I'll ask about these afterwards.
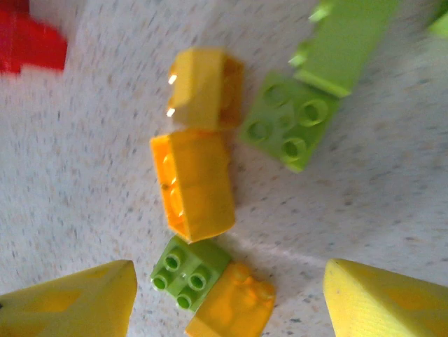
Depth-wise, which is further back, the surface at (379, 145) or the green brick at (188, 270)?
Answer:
green brick at (188, 270)
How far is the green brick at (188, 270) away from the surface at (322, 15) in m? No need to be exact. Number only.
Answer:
0.13
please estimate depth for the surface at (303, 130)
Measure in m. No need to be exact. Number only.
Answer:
0.11
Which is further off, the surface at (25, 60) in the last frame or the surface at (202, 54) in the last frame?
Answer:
surface at (25, 60) in the last frame
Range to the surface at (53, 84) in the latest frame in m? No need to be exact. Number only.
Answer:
0.17
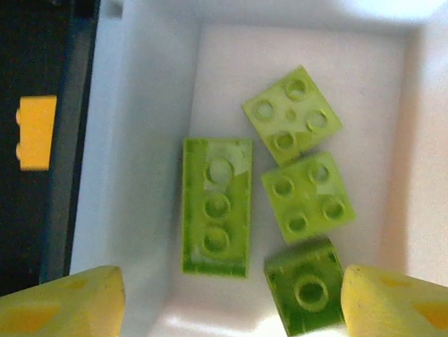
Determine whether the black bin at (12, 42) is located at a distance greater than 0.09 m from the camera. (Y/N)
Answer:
Y
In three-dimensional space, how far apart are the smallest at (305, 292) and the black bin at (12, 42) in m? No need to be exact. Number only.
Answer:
0.20
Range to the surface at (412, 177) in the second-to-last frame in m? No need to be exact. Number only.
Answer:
0.12
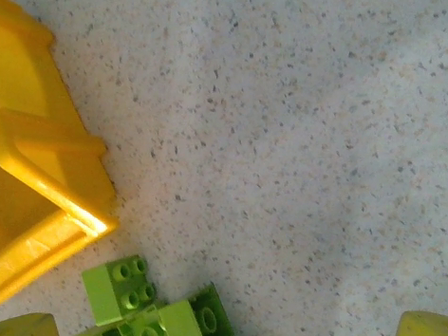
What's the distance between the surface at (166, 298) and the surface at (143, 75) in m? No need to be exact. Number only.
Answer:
0.14
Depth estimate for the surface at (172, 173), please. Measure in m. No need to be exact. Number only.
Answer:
0.22
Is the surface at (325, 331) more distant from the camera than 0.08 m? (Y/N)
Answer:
Y
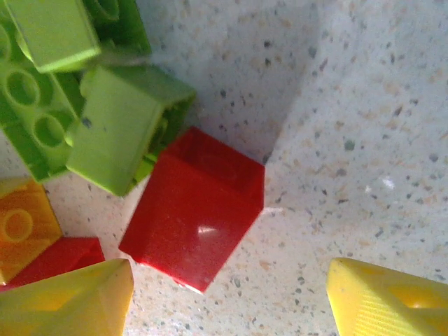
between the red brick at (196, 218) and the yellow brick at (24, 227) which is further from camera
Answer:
yellow brick
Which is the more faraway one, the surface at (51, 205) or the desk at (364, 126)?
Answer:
surface at (51, 205)
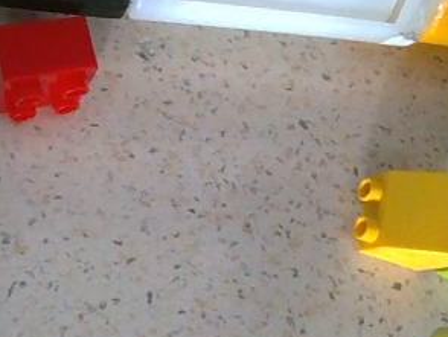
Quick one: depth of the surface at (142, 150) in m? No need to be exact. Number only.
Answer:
0.22
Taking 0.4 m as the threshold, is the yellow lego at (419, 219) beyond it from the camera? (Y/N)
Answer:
N
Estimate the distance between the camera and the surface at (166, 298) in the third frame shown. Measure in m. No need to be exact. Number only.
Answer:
0.22
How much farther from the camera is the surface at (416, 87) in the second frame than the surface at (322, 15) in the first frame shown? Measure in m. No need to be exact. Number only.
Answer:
0.05
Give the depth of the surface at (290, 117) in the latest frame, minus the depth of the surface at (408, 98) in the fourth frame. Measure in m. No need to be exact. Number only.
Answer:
0.17
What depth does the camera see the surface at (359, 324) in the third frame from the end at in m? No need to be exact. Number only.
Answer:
0.18
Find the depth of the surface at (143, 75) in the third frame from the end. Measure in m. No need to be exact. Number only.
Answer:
0.23
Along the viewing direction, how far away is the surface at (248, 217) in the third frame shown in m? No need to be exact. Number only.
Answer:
0.20
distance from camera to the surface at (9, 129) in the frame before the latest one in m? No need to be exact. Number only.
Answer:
0.10
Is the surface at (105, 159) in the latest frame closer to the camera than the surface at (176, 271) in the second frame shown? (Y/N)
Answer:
N
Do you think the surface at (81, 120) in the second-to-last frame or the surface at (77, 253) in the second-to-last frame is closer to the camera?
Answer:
surface at (81, 120) in the second-to-last frame
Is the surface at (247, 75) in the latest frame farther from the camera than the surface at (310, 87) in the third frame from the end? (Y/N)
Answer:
Y
